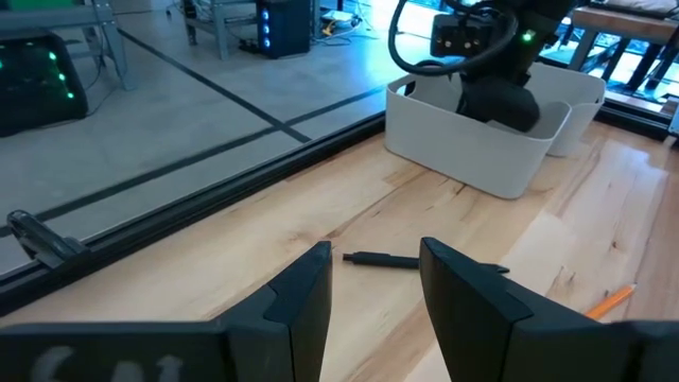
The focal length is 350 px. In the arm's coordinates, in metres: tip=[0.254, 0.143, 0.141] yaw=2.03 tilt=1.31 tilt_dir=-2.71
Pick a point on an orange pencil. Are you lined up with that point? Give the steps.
Orange pencil: pixel (616, 298)
Spot straight below the gripper: below the picture
Gap right in the picture ≈ 0.233 m
Gap up in the picture ≈ 0.106 m
Picture right, in the arm's axes = (cos(yaw), sin(yaw)) = (cos(2.03), sin(2.03)) = (-0.443, 0.896)
Picture up, in the arm's axes = (-sin(yaw), cos(yaw)) = (-0.896, -0.443)
Move = gap right · picture right + gap up · picture up = 0.233 · (-0.443, 0.896) + 0.106 · (-0.896, -0.443) = (-0.198, 0.162) m
Target = tip + move = (0.254, 0.143) + (-0.198, 0.162) = (0.056, 0.305) m
Distance to move = √((-0.198)² + 0.162²) = 0.256 m
Lined up (within 0.02 m)? 0.256 ≥ 0.02, so no
